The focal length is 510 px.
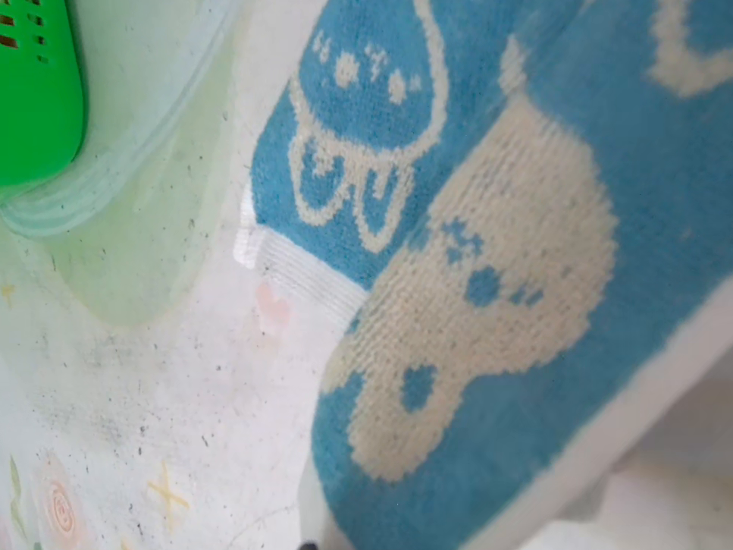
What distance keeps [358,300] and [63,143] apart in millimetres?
159

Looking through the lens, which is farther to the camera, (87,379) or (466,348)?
(87,379)

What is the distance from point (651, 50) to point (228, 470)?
18.8 cm

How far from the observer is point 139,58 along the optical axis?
20.0 centimetres

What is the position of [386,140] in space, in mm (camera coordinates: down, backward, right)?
(-31, -126, 5)

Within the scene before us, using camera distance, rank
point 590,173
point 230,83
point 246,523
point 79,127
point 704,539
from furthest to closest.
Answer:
point 79,127 → point 246,523 → point 230,83 → point 704,539 → point 590,173

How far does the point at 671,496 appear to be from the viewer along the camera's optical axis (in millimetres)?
100

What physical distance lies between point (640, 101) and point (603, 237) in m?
0.018

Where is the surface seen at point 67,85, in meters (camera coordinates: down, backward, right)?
(-0.073, -0.215, -0.123)

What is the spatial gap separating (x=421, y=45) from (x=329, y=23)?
1.13 inches

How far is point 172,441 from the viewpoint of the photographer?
223 mm

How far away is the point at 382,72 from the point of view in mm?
120

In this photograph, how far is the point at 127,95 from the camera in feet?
0.683

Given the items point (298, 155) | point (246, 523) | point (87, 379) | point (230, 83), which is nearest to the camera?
point (298, 155)

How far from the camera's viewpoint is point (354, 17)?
12.1 centimetres

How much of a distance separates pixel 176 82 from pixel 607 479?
0.585 ft

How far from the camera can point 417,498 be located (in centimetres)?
8.4

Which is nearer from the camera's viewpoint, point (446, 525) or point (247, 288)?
point (446, 525)

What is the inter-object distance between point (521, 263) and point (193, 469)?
0.184 meters

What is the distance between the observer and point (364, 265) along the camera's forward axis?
14.0 cm

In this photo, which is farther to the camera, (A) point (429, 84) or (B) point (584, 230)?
(A) point (429, 84)

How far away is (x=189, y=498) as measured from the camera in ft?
0.723

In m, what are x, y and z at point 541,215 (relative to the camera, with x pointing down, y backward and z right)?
(-0.008, -0.076, 0.026)
